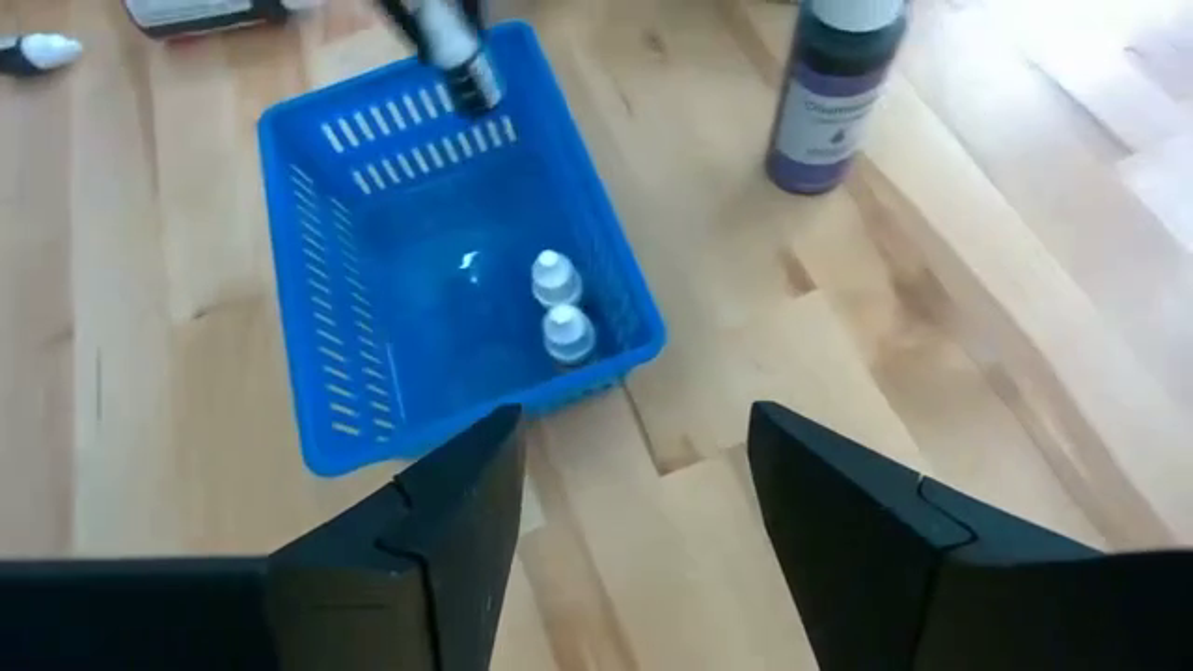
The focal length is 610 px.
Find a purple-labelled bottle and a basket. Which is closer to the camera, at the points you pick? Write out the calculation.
Purple-labelled bottle: at (850, 30), depth ≈ 18.5 cm
Basket: at (420, 196), depth ≈ 27.8 cm
Compare the depths: 18.5 < 27.8
Answer: purple-labelled bottle
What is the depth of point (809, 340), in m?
0.233
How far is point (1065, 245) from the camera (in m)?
0.235
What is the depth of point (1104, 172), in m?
0.246
